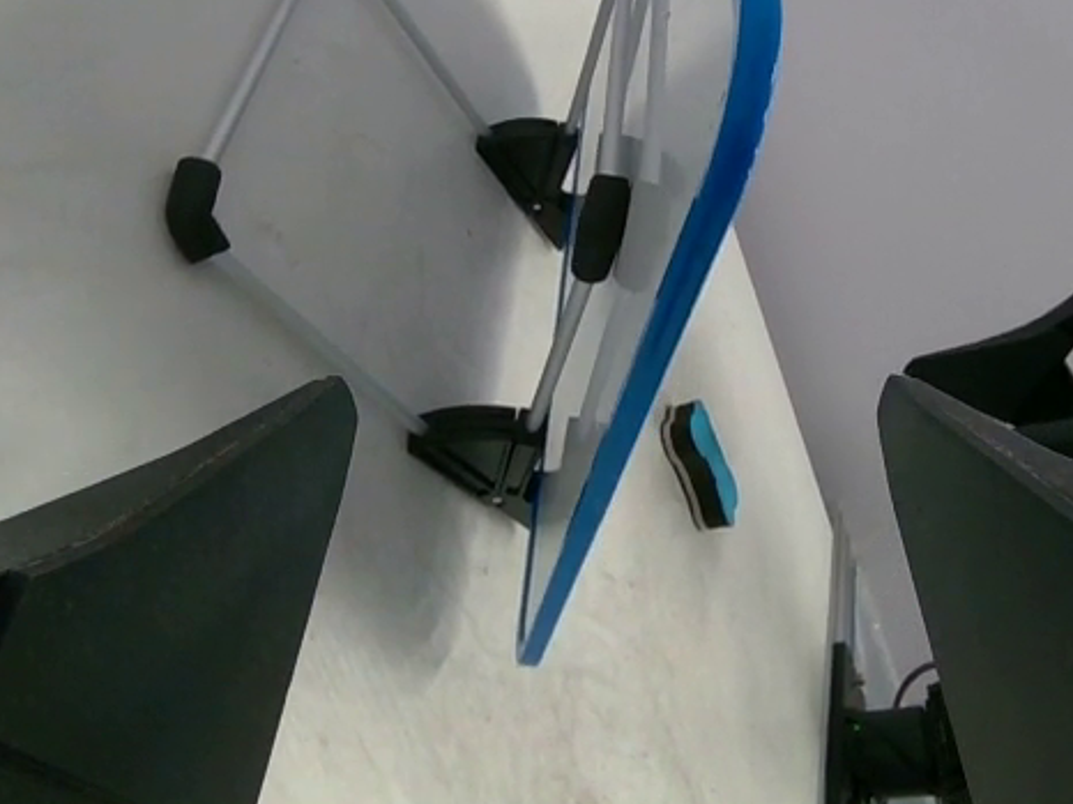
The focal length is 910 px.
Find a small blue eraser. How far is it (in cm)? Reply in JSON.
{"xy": [691, 443], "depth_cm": 50.1}
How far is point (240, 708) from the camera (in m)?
0.108
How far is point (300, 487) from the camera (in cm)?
12.6
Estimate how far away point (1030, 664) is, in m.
0.096
